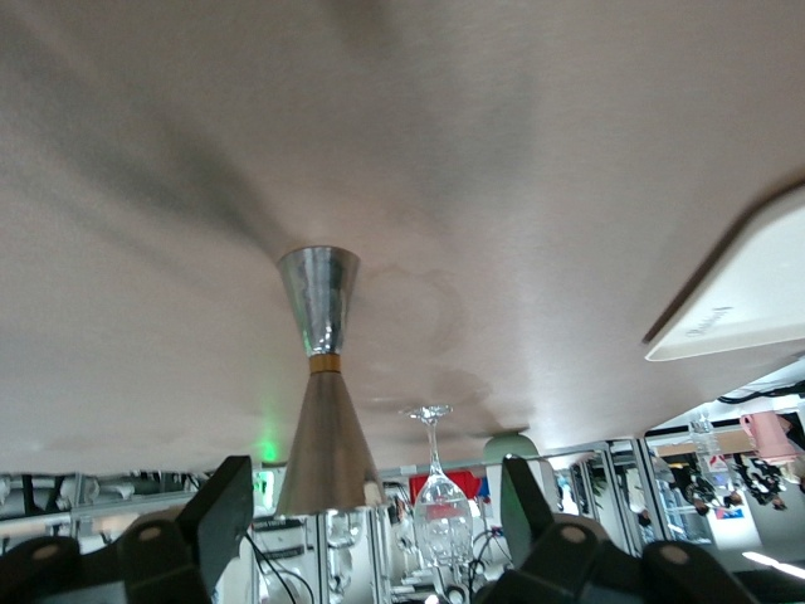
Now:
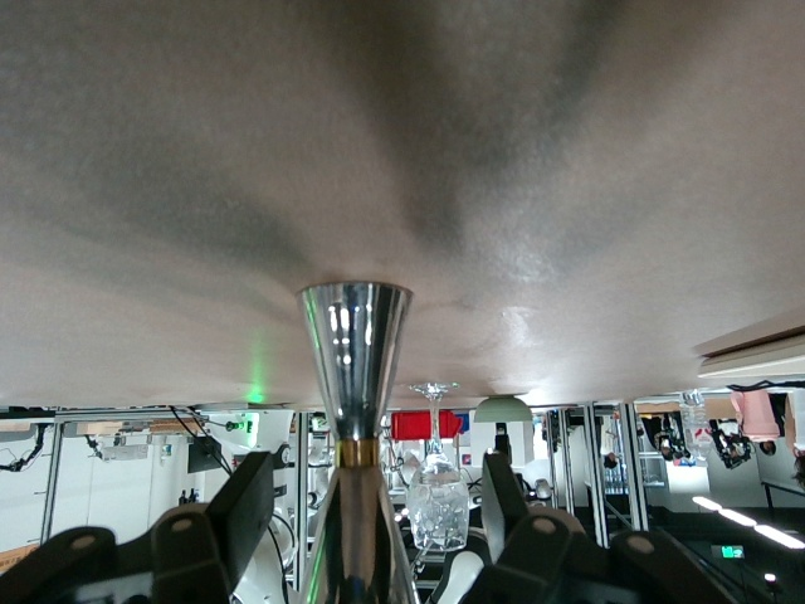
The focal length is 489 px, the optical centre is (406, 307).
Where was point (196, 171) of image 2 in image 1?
[207, 151]
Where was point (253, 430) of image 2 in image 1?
[268, 491]
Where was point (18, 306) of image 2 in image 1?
[87, 292]
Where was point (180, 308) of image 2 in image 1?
[198, 289]
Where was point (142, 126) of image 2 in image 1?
[181, 124]
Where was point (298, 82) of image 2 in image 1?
[251, 92]
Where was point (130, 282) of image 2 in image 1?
[166, 257]
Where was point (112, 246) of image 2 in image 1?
[158, 218]
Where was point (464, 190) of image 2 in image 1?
[354, 154]
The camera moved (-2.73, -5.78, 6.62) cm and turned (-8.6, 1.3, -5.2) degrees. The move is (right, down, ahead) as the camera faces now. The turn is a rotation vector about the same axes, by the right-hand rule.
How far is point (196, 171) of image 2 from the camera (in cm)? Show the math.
In image 1: (207, 151)
Lens distortion: small
With the camera's turn undone = (207, 151) rotated by (8.6, -1.3, 5.2) degrees = (200, 44)
Shift in y = 44 - 171 = -127 px
Pixels from centre = 44 - 307 = -263 px
Depth = (focal length * move down - pixels from centre * move ahead) / shift = (489 * (-5.78) - (-263) * 6.62) / (-127) = (-2826.42 - (-1741.06)) / (-127) = -1085.36 / (-127) = 8.5 cm
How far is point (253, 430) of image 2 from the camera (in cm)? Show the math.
In image 1: (268, 491)
Lens distortion: small
With the camera's turn undone = (268, 491) rotated by (8.6, -1.3, 5.2) degrees = (250, 399)
Shift in y = 399 - 430 = -31 px
Pixels from centre = 399 - 307 = 92 px
Depth = (focal length * move down - pixels from centre * move ahead) / shift = (489 * (-5.78) - 92 * 6.62) / (-31) = (-2826.42 - 609.04) / (-31) = -3435.46 / (-31) = 110.8 cm
